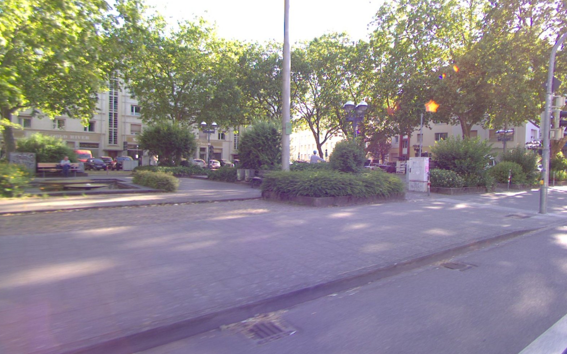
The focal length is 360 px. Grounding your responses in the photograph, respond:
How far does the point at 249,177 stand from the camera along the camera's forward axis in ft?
55.0

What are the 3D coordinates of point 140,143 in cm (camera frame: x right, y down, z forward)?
(-1004, -228, 2538)

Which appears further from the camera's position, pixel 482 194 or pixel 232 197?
pixel 482 194

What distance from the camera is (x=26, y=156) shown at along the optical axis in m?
21.2

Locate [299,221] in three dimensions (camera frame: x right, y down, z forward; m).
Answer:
(0.36, 0.93, 7.69)

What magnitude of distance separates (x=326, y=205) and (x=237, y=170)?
383 inches

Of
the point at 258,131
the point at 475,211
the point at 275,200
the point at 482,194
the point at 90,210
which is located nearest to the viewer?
the point at 90,210

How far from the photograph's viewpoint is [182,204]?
34.6 feet

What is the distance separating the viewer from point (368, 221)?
795cm

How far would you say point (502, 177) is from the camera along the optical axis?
21.2 metres

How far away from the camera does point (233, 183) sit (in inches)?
753

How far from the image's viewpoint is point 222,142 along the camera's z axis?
220 ft

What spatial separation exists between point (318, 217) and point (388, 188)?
5265mm

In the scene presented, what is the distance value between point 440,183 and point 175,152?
59.8 feet

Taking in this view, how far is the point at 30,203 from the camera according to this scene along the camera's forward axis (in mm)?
9512

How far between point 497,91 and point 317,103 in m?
30.6

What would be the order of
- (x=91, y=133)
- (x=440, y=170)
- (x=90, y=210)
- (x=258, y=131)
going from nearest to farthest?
1. (x=90, y=210)
2. (x=440, y=170)
3. (x=258, y=131)
4. (x=91, y=133)

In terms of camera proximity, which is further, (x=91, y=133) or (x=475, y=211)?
(x=91, y=133)

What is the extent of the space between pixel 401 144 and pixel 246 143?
2088 inches

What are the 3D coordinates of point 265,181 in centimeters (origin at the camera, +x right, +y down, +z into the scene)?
(-62, 14, 1255)

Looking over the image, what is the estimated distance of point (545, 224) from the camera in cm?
860

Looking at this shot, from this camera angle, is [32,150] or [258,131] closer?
[258,131]

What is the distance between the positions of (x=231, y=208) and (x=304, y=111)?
52832mm
